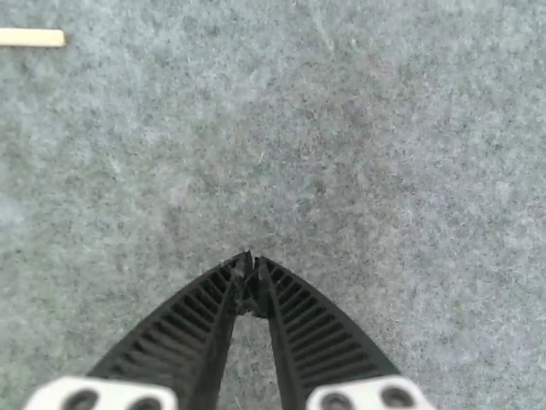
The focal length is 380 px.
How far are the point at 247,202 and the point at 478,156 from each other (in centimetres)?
11.1

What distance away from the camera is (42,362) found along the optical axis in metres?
0.131

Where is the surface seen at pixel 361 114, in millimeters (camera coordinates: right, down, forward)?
(35, -40, 169)

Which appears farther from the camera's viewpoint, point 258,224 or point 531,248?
point 531,248

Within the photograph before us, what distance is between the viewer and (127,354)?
8.7cm

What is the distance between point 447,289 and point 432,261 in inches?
0.54

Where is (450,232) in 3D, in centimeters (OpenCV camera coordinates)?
(7.5, 1.2, 17.3)

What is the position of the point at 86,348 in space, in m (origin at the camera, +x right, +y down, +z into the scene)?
(-0.068, 0.050, 0.134)

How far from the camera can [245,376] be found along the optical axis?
14.4cm

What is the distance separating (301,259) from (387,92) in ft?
0.278

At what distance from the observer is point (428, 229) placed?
0.559ft

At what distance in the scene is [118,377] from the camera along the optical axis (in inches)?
3.16

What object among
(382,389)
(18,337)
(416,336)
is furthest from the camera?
(416,336)

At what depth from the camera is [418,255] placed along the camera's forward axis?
168 millimetres

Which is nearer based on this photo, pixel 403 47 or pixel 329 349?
pixel 329 349

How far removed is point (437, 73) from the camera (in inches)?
7.12

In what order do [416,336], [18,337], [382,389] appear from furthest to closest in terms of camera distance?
[416,336], [18,337], [382,389]

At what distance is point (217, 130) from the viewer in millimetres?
154

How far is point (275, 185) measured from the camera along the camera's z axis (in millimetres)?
157

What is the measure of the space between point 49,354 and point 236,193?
85 mm

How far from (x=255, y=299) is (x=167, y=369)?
45 millimetres

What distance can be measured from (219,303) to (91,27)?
0.117 m

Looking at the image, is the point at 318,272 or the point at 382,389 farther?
the point at 318,272
